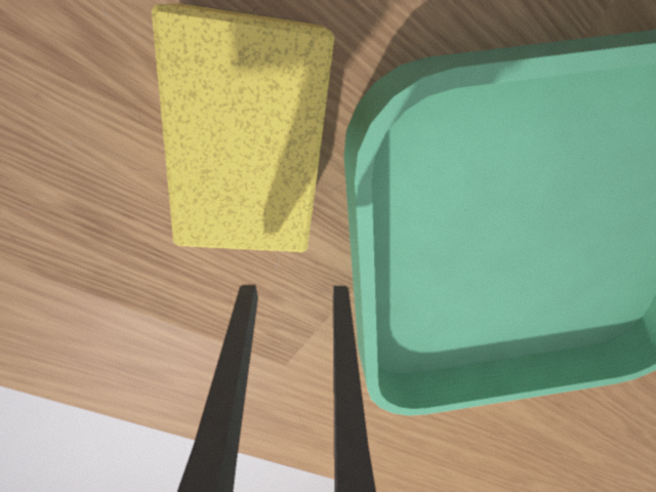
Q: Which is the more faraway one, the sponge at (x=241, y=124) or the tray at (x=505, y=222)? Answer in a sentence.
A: As for the sponge at (x=241, y=124) and the tray at (x=505, y=222), the farther away is the tray.
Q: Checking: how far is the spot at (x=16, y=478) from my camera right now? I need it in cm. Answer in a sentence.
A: From the lens, the spot at (x=16, y=478) is about 175.2 cm away.
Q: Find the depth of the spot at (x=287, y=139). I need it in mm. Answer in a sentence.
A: Along the camera's viewing axis, the spot at (x=287, y=139) is 138 mm out.
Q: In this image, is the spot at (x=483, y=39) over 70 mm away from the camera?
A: yes
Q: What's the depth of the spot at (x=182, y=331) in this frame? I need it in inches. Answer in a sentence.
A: In camera coordinates, the spot at (x=182, y=331) has a depth of 9.2 in.
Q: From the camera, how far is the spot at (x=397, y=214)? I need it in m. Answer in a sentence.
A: Seen from the camera, the spot at (x=397, y=214) lies at a depth of 0.200 m.
